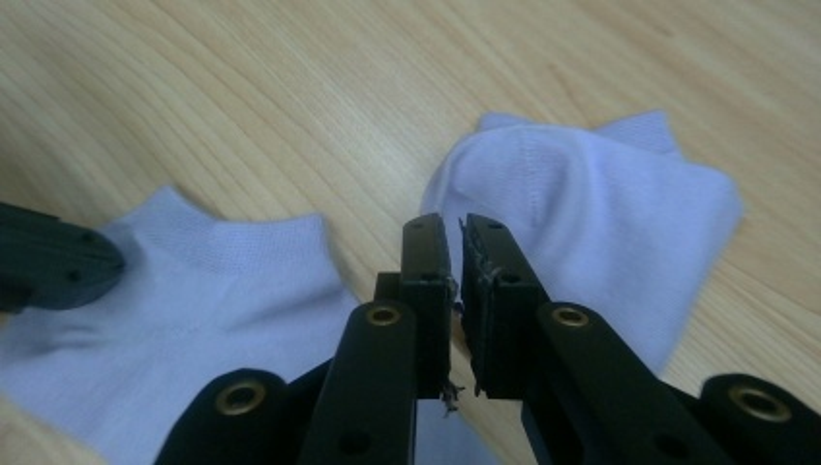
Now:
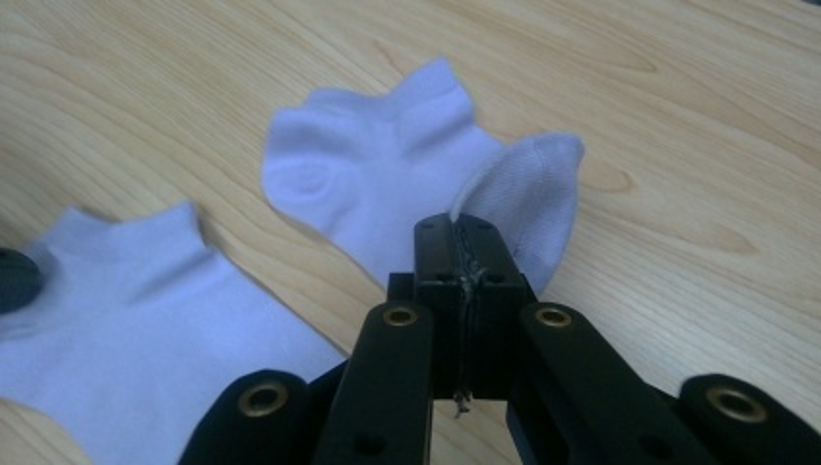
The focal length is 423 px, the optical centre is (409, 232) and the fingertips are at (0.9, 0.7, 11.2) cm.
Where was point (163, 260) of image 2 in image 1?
[278, 284]
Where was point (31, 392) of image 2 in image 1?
[90, 425]
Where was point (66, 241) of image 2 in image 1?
[157, 229]
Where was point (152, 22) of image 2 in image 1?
out of view
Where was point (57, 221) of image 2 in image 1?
[146, 199]
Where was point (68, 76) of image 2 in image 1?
[179, 18]
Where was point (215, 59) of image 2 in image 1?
[360, 38]
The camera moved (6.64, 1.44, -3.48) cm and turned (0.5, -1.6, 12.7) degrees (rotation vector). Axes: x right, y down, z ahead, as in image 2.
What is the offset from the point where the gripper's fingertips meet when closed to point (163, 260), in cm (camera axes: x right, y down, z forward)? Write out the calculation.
Same point in image 1: (278, 284)
Lens distortion: small
Corrected for the turn = (278, 284) rotated by (-0.5, 1.6, -12.7) degrees = (305, 313)
Parallax in x = 305 − 163 = 142 px
Pixels from centre = 305 − 409 = -104 px
Depth = (focal length × move right − pixels from centre × move ahead) ÷ parallax = (423 × 6.64 − (-104) × (-3.48)) ÷ 142 = (2808.72 − 361.92) ÷ 142 = 2446.8 ÷ 142 = 17.2 cm
Right of the camera = (x − centre x) × depth ÷ focal length = (163 − 409) × 17.2 ÷ 423 = -10.0 cm
Down from the camera = (y − centre y) × depth ÷ focal length = (260 − 232) × 17.2 ÷ 423 = 1.1 cm
From the fingertips = (right, down, depth) − fingertips = (-10.0, 1.1, 17.2) − (0.9, 0.7, 11.2) = (-10.9, 0.4, 6.0) cm
Would the fingertips close on that exact spot? no
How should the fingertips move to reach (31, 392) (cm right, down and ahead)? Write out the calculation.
Same point in image 1: (90, 425)
Lens distortion: small
Corrected for the turn = (90, 425) rotated by (-0.5, 1.6, -12.7) degrees = (156, 489)
Parallax in x = 156 − 31 = 125 px
Pixels from centre = 156 − 409 = -253 px
Depth = (focal length × move right − pixels from centre × move ahead) ÷ parallax = (423 × 6.64 − (-253) × (-3.48)) ÷ 125 = (2808.72 − 880.44) ÷ 125 = 1928.28 ÷ 125 = 15.4 cm
Right of the camera ≈ -13.9 cm
Down from the camera ≈ 5.9 cm
From the fingertips = (right, down, depth) − fingertips = (-13.9, 5.9, 15.4) − (0.9, 0.7, 11.2) = (-14.8, 5.2, 4.2) cm
Would the fingertips close on that exact spot? no
